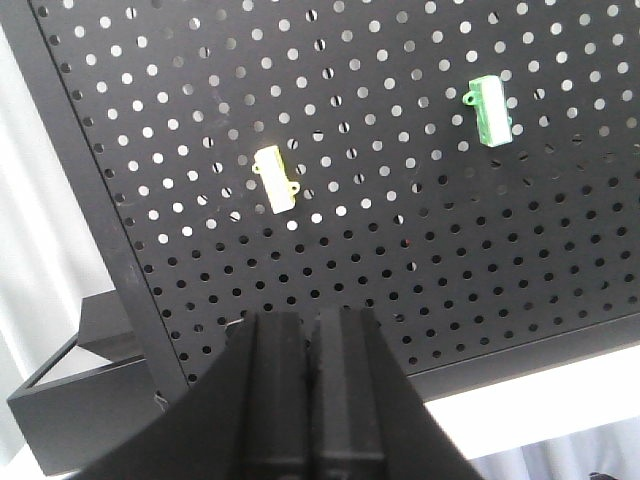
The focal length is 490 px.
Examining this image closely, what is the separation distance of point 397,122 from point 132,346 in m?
0.249

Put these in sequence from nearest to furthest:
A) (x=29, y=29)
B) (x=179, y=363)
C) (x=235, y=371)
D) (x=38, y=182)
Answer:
(x=235, y=371) < (x=29, y=29) < (x=179, y=363) < (x=38, y=182)

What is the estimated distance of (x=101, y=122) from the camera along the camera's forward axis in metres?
0.281

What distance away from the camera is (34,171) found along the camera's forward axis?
0.989m

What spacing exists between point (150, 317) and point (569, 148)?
0.267m

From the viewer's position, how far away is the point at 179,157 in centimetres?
28.5

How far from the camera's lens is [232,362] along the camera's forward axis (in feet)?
0.289

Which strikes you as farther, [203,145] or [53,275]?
[53,275]

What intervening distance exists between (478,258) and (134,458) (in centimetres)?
27.0

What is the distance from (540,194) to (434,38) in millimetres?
109

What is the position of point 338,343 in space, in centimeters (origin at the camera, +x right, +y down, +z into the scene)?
(0.6, 2.4, 9.5)

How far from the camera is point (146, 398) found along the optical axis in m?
0.356

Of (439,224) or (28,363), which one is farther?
(28,363)

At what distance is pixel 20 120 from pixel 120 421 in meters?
0.817

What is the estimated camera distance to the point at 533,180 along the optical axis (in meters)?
0.289

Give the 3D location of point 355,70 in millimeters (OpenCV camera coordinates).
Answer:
(26, -82, 275)

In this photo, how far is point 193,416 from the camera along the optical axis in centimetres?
7.1

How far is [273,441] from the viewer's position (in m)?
0.073

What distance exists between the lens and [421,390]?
321 millimetres

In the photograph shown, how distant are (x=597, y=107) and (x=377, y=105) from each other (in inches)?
4.89

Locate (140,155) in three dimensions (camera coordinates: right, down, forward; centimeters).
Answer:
(-9.7, -3.6, 28.6)

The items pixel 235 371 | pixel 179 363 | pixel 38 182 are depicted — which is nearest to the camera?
pixel 235 371

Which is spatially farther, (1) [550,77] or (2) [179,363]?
(2) [179,363]
